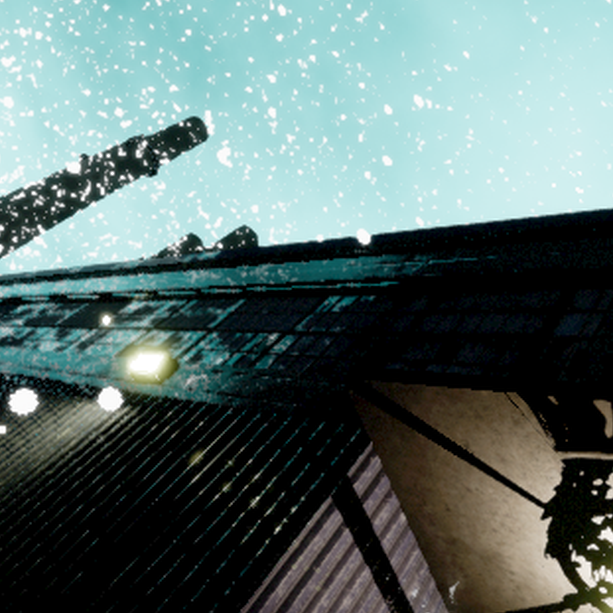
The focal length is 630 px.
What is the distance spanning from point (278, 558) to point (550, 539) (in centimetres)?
144

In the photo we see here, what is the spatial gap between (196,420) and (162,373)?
1.07 meters

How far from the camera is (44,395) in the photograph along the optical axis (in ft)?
23.0

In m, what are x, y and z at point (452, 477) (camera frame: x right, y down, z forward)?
(0.85, 1.00, 3.65)

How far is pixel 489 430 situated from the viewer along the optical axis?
3.24 meters

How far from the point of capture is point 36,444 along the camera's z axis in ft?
19.5

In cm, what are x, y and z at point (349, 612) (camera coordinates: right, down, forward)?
(27, 182, 379)

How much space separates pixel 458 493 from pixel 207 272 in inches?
223

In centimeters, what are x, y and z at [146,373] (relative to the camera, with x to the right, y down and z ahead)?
(-150, 64, 610)

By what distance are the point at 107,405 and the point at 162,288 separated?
5527mm

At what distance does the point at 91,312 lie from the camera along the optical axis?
9.79 metres

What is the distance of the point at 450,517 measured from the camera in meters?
3.88

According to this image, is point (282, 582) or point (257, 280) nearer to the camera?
point (282, 582)

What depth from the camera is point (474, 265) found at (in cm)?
557

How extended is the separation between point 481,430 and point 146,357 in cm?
386

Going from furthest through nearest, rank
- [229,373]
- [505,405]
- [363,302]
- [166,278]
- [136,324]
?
[166,278] > [136,324] > [363,302] > [229,373] > [505,405]

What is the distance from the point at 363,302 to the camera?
20.3 feet

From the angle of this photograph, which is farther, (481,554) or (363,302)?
(363,302)

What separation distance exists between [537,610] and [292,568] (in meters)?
1.61

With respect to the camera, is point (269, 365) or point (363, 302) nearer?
point (269, 365)

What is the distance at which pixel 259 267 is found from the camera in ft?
26.2

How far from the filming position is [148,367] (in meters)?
6.05

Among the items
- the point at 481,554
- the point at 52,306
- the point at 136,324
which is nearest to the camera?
the point at 481,554
